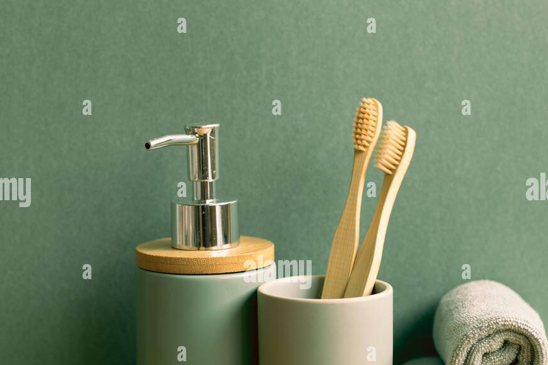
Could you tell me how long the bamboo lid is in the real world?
around 0.07 m

